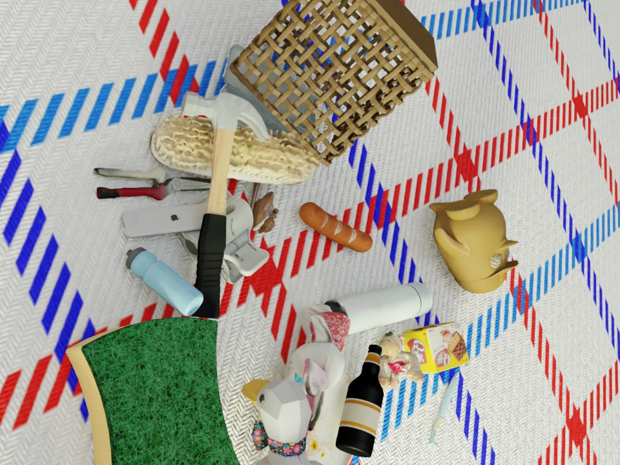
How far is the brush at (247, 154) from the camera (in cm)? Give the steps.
Edge pixels: (151, 136), (318, 167)
Physical size across the line of sight ≈ 27.0 cm
Apparent size = √((318 − 151)² + (167 − 136)²) = 170 px
Focal length ≈ 590 px
Distance = focal length × physical size / apparent size = 590 × 27.0 / 170 = 93.7 cm
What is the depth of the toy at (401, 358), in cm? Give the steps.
Edge pixels: (390, 331), (390, 389)
Physical size across the line of sight ≈ 10.4 cm
Apparent size = 389 − 331 = 58 px
Distance = focal length × physical size / apparent size = 590 × 10.4 / 58 = 105.8 cm
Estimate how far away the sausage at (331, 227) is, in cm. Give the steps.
Edge pixels: (299, 208), (370, 249)
Physical size across the line of sight ≈ 14.6 cm
Apparent size = √((370 − 299)² + (249 − 208)²) = 82 px
Distance = focal length × physical size / apparent size = 590 × 14.6 / 82 = 105.0 cm
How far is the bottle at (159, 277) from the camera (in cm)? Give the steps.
Edge pixels: (127, 252), (198, 309)
Physical size across the line of sight ≈ 12.7 cm
Apparent size = √((198 − 127)² + (309 − 252)²) = 91 px
Distance = focal length × physical size / apparent size = 590 × 12.7 / 91 = 82.3 cm
